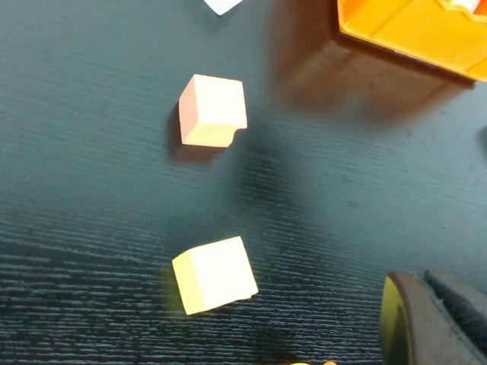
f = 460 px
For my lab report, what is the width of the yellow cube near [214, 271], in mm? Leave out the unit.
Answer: 48
